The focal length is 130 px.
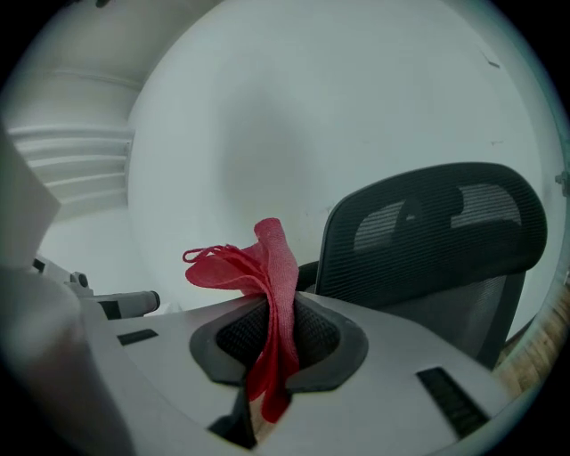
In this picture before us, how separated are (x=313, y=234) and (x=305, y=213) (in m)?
0.049

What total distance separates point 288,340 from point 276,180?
11.00 inches

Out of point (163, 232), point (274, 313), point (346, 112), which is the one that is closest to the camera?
point (274, 313)

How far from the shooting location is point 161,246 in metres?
0.574

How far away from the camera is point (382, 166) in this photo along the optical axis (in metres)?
0.208

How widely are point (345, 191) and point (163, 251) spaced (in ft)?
2.865

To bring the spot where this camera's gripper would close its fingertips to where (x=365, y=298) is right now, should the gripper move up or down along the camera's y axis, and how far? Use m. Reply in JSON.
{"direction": "down", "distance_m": 0.034}

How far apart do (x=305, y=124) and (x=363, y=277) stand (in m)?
0.296

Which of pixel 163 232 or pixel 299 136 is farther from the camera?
pixel 163 232

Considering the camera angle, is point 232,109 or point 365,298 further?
point 232,109

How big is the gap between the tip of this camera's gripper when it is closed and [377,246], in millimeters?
110

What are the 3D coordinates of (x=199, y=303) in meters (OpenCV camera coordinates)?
(-0.394, 0.356, 0.506)

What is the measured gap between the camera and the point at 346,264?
129 mm

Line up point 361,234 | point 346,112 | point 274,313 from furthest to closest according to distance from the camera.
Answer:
point 346,112
point 361,234
point 274,313

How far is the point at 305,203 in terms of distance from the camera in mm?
275

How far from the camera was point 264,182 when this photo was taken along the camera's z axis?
0.988 feet

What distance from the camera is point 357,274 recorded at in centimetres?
13.0

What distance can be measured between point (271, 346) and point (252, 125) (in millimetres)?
404

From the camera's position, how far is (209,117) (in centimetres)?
32.1

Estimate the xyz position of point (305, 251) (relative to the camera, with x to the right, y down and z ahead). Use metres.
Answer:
(0.043, 0.058, 0.294)

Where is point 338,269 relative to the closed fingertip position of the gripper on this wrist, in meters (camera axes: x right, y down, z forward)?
(0.061, -0.009, 0.021)

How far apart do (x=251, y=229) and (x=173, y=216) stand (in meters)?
0.414

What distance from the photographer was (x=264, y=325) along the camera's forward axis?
0.283 feet

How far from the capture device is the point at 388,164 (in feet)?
0.663

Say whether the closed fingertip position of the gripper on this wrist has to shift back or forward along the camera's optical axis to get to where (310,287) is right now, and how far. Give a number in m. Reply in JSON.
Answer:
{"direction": "forward", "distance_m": 0.128}

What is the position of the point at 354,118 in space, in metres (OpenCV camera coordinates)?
(0.136, -0.210, 0.206)

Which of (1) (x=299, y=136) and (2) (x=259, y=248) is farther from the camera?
(1) (x=299, y=136)
